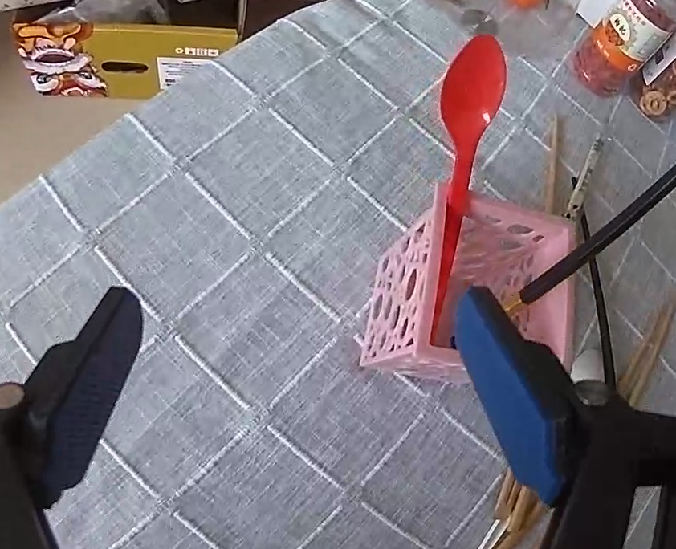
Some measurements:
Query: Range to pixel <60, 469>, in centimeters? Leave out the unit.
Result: 6.9
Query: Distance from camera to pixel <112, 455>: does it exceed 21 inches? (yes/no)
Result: No.
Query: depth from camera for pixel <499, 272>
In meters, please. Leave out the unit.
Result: 0.271
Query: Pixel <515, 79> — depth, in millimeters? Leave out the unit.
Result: 376
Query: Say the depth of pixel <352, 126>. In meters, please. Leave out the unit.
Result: 0.322
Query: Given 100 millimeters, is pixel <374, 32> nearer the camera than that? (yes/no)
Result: No.
